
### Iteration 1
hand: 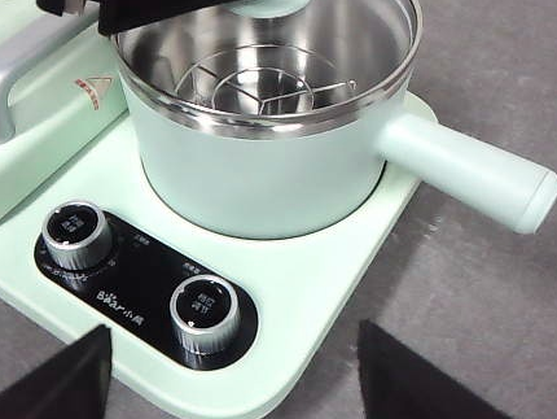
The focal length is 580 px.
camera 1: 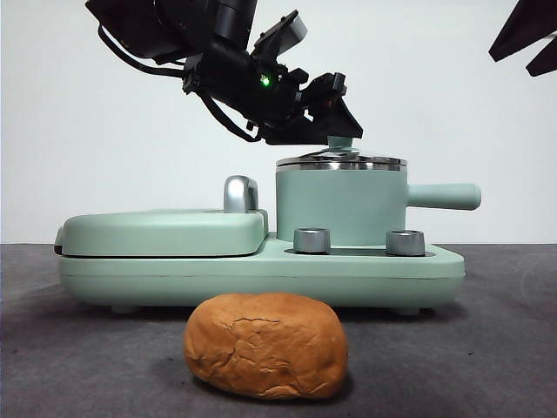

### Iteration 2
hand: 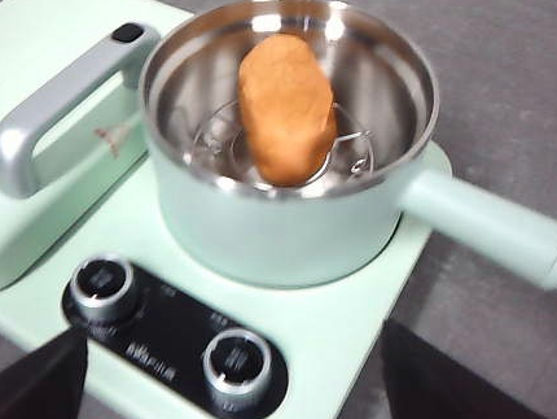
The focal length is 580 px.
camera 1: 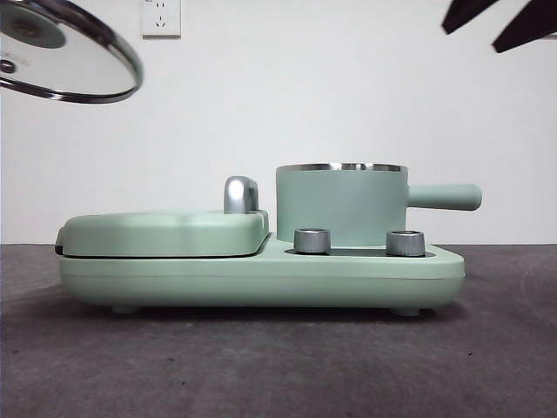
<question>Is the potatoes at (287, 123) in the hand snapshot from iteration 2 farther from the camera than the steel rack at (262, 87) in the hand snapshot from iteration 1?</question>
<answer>no</answer>
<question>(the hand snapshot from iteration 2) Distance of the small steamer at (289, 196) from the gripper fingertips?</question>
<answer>about 147 mm</answer>
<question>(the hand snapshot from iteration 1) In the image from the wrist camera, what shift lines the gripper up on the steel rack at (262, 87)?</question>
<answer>18 mm to the right / 7 mm up</answer>
